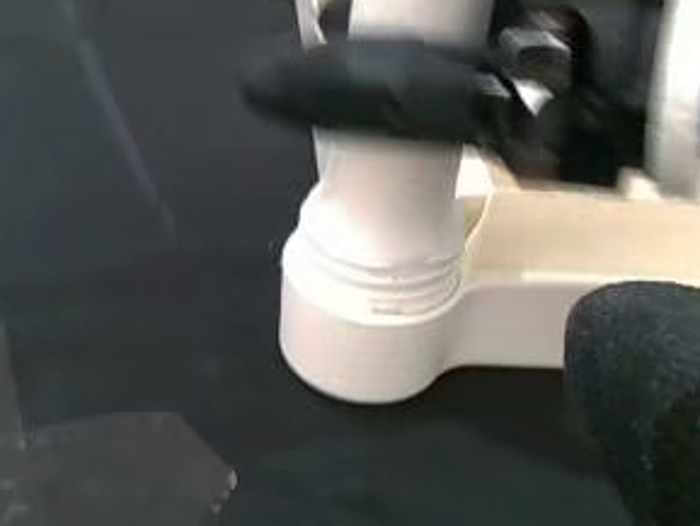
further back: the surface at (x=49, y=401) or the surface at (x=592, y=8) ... the surface at (x=49, y=401)
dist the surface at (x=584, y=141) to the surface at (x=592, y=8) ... 3cm
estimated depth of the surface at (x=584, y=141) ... 27cm
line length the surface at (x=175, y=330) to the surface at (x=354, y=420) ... 7cm
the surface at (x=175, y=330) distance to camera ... 35cm
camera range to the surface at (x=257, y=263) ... 38cm
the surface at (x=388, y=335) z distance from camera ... 31cm
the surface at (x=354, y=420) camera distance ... 32cm
